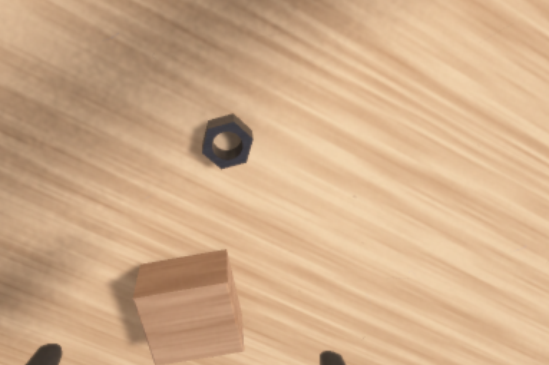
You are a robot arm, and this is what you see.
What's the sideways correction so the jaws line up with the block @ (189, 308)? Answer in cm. 1.2 left
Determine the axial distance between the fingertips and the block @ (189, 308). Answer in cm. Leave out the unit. 10.1
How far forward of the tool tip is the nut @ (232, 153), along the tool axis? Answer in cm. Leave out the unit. 12.1
